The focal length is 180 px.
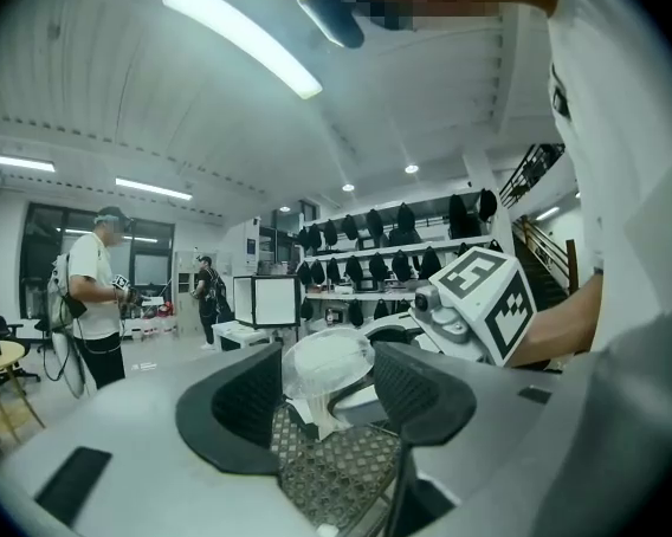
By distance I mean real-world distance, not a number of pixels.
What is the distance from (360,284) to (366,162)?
177.6 centimetres

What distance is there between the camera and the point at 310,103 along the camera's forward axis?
1.326 meters

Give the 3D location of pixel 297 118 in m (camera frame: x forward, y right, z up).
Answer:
(1.506, -0.389, 1.584)

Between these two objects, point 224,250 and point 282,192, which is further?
point 224,250

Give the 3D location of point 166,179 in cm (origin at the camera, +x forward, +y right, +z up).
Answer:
(201.6, -279.2, 145.7)

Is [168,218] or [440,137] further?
[168,218]

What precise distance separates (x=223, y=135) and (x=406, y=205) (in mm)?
2172

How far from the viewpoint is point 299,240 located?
77.39 inches

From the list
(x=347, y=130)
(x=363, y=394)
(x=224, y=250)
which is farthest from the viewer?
(x=224, y=250)

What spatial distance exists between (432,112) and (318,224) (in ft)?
5.854

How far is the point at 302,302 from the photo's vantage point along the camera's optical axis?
1996 mm

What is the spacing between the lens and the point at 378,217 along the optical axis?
158.8 centimetres

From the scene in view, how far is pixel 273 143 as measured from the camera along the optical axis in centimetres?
184.0

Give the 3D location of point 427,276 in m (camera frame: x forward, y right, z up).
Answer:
(1.353, 0.732, -0.066)

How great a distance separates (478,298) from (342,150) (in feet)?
7.677

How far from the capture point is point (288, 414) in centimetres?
60.3

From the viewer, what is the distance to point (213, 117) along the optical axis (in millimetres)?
1252

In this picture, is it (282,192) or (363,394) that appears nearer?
(363,394)

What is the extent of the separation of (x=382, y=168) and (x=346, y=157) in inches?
25.66

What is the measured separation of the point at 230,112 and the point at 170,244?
11.473ft

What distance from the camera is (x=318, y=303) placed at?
2.065 m

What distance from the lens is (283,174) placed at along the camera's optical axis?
2525mm

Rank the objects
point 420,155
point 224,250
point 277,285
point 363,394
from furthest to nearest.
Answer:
point 224,250 → point 420,155 → point 277,285 → point 363,394
